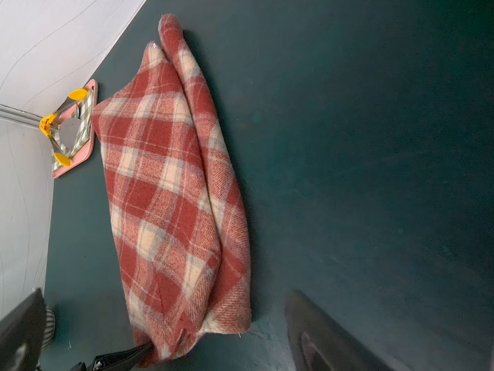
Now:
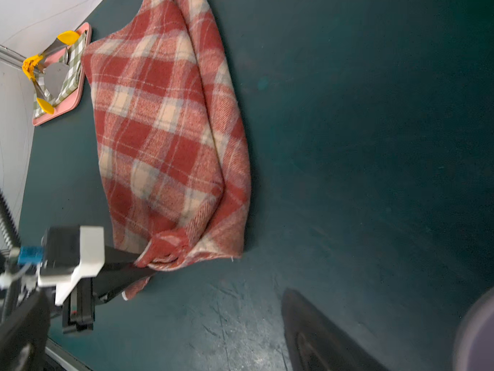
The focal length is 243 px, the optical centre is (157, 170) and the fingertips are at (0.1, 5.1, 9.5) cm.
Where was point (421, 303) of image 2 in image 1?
[455, 330]
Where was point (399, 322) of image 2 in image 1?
[437, 354]
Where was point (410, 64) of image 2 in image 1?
[392, 83]
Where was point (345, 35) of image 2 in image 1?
[326, 63]
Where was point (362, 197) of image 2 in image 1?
[371, 220]
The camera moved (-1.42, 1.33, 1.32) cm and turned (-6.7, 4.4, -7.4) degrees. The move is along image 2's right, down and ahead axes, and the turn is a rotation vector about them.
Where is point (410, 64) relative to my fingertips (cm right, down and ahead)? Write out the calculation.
In image 1: (392, 83)
Lens distortion: small
With the camera's turn undone = (392, 83) rotated by (6.7, -4.4, 7.4) degrees = (377, 87)
Disparity in x = 377 - 410 = -33 px
Pixels from centre = 377 - 157 = 220 px
Depth = (focal length * move right - pixels from centre * move ahead) / disparity = (243 * (-1.42) - 220 * 1.32) / (-33) = (-345.06 - 290.4) / (-33) = -635.46 / (-33) = 19.3 cm
Right of the camera ~ 20.1 cm
Down from the camera ~ -7.8 cm
From the fingertips = (right, down, depth) - fingertips = (20.1, -7.8, 19.3) - (0.1, 5.1, 9.5) = (20.0, -12.9, 9.8) cm
Between the fingers? no
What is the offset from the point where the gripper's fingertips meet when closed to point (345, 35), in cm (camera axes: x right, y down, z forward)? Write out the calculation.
In image 1: (326, 63)
Lens distortion: small, but non-square pixels can throw off triangulation
Depth by eye ~ 21.6 cm
Right of the camera ~ 16.8 cm
Down from the camera ~ -11.2 cm
From the fingertips = (right, down, depth) - fingertips = (16.8, -11.2, 21.6) - (0.1, 5.1, 9.5) = (16.7, -16.3, 12.1) cm
Between the fingers? no
